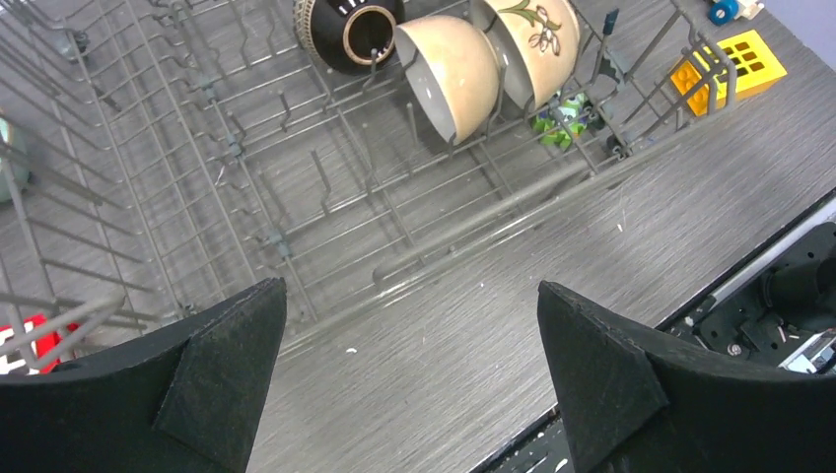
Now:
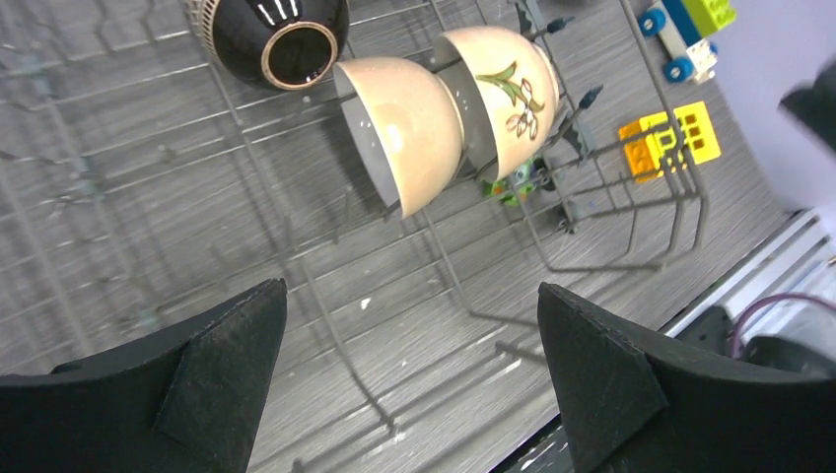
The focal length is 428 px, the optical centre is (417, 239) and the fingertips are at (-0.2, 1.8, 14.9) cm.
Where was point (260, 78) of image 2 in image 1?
[344, 58]
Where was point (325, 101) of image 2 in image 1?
[394, 76]
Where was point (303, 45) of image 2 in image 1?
[371, 27]
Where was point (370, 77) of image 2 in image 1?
[421, 28]
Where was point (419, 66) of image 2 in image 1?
[459, 18]
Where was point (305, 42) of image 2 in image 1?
[372, 25]
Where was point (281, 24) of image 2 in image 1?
[352, 10]
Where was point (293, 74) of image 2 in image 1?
[367, 51]
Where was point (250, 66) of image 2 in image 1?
[337, 52]
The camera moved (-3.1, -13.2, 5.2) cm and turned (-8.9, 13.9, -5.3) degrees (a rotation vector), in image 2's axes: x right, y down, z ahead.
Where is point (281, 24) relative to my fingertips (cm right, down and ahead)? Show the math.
Match in image 1: (352, 10)
Lens distortion: small
With the camera's turn undone = (352, 10) rotated by (8.9, -13.9, 5.3) degrees = (255, -116)
Parallax in y = -116 - 24 = -140 px
Pixels from centre = -116 - 239 = -355 px
Depth = (focal length × move down - pixels from centre × move ahead) / parallax = (428 × (-13.2) - (-355) × 5.2) / (-140) = (-5649.6 - (-1846)) / (-140) = -3803.6 / (-140) = 27.2 cm
Right of the camera ≈ -8.7 cm
Down from the camera ≈ -13.9 cm
From the fingertips = (right, down, depth) - fingertips = (-8.7, -13.9, 27.2) - (-0.2, 1.8, 14.9) = (-8.5, -15.7, 12.3) cm
If I closed now, would that point be between the fingertips? no
